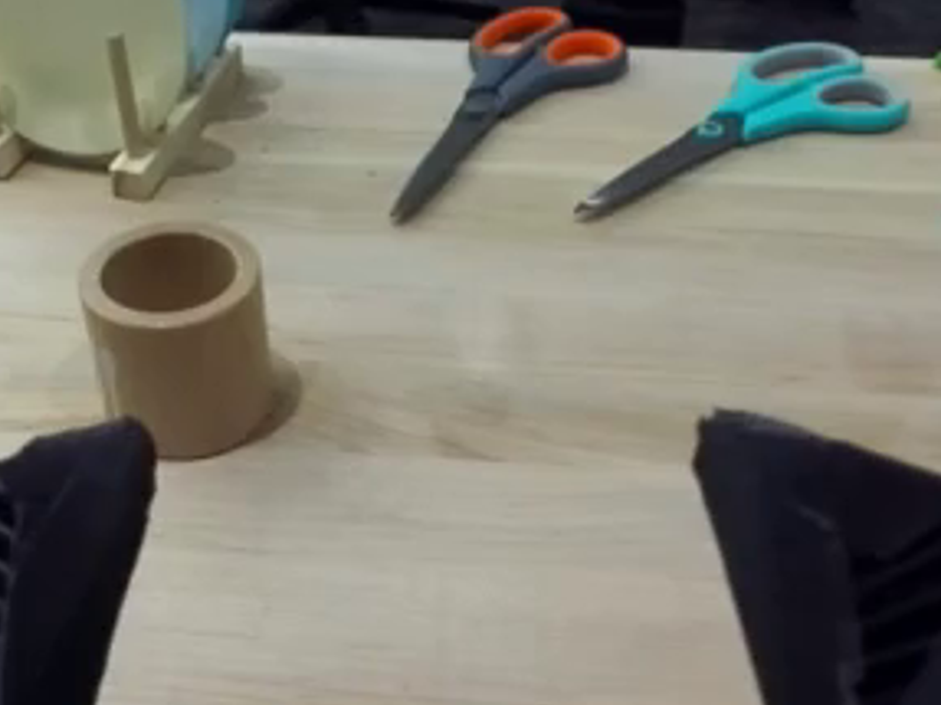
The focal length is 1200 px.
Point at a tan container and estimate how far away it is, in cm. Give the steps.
Location: (175, 280)
Edges: (152, 224), (215, 455)
Span in the image = √((215 - 152)² + (455 - 224)²) = 239 px
Real span ≈ 8.1 cm
Depth = focal length × real span / span in the image = 1200 × 8.1 / 239 = 40.7 cm
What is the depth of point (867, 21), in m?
2.576
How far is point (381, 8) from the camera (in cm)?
258.1
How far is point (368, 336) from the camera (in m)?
0.453
